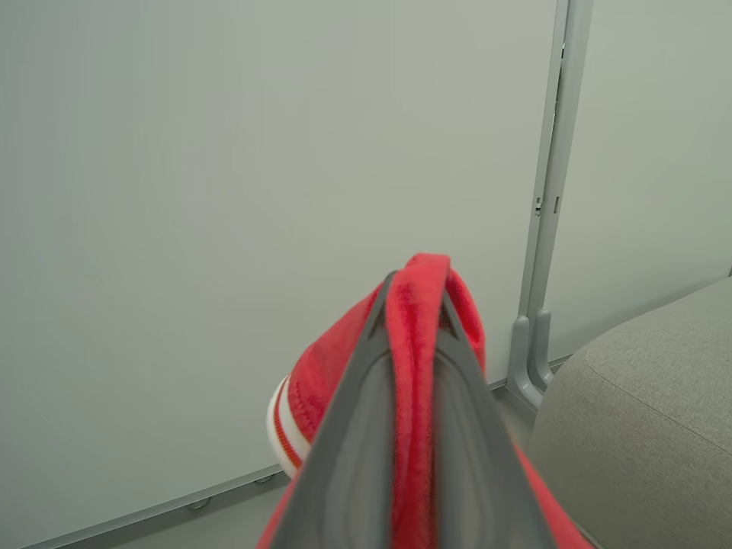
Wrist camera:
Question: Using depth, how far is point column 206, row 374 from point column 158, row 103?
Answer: About 0.359 metres, straight-line.

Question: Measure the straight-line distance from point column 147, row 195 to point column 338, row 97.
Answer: About 0.261 metres apart.

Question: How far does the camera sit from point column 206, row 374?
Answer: Looks like 0.559 metres.

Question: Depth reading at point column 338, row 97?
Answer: Roughly 0.488 metres.

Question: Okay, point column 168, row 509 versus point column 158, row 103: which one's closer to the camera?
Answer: The closer one is point column 158, row 103.

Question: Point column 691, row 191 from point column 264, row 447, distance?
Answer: That's roughly 1.148 metres.

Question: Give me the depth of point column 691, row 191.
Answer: The depth is 0.867 metres.

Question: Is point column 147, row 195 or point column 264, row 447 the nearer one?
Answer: Point column 147, row 195 is the nearer one.

